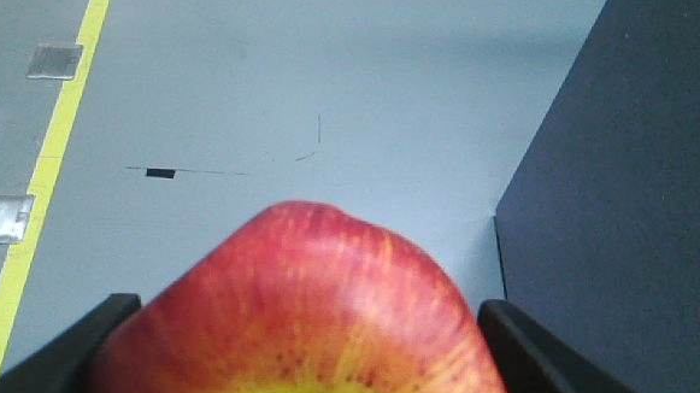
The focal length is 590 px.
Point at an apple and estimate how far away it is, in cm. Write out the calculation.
Position in the image: (312, 363)
Endpoints: (99, 350), (488, 350)
Size in the image = 488 − 99 = 389 px
Real size ≈ 6.8 cm
Depth = focal length × real size / size in the image = 590 × 6.8 / 389 = 10.3 cm
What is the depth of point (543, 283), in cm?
95.1
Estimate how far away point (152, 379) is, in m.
0.097
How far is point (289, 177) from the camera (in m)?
1.295
